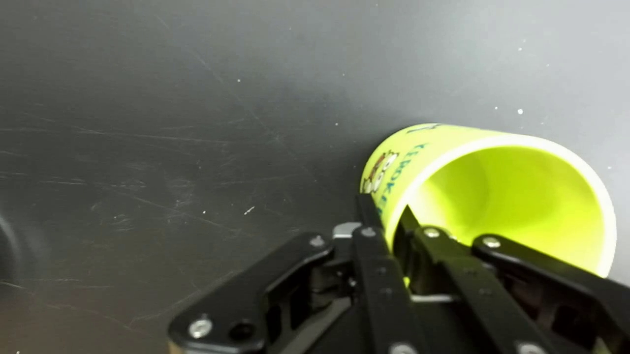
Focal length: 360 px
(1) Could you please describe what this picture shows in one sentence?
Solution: A black robotic gripper is holding the rim of a yellow-green cup with printed lettering and a cartoon design, which lies on its side on a dark, scratched surface.
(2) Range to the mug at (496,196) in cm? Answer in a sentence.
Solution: The picture puts the mug at (496,196) at a depth of 20.6 centimetres.
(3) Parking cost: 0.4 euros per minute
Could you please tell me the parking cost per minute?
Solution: 0.4 euros
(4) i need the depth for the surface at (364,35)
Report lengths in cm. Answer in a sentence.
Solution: Relative to the camera, the surface at (364,35) sits at a depth of 21.4 centimetres.
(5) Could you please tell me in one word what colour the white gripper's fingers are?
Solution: Black
